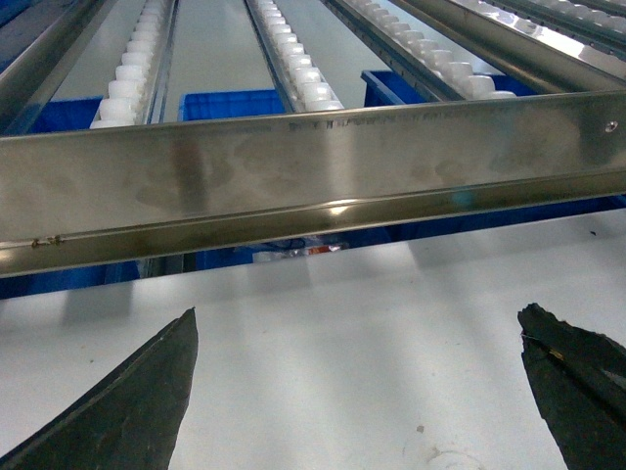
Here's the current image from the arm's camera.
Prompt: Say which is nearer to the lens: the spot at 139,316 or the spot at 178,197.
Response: The spot at 178,197

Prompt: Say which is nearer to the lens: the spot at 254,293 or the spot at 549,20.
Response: The spot at 254,293

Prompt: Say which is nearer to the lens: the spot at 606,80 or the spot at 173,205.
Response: The spot at 173,205

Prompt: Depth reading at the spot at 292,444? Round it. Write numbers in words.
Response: Twenty-eight centimetres

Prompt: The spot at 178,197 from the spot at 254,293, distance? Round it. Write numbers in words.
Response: Fourteen centimetres

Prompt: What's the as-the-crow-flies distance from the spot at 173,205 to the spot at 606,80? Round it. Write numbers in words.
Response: Thirty-three centimetres

